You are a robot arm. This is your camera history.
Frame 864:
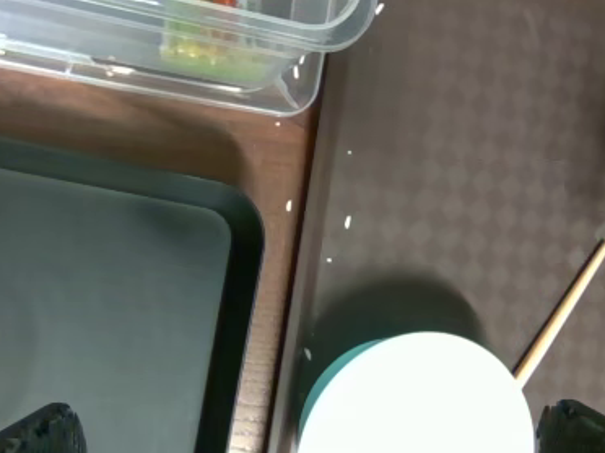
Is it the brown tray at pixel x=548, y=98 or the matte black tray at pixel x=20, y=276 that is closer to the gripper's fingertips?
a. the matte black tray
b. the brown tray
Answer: a.
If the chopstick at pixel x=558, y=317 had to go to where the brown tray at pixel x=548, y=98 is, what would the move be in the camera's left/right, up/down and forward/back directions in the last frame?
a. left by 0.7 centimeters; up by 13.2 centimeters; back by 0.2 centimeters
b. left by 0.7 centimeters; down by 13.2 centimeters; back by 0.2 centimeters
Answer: a.
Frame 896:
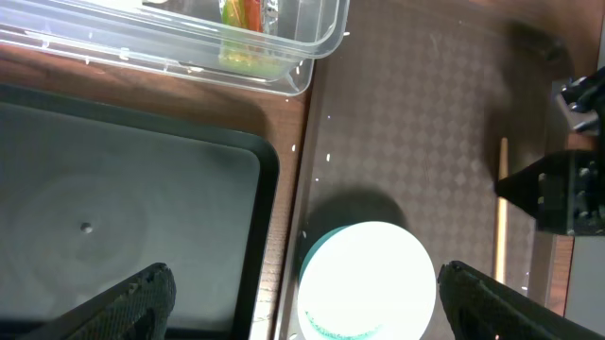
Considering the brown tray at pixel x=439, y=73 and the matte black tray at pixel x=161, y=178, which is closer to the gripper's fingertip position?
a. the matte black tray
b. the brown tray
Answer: a.
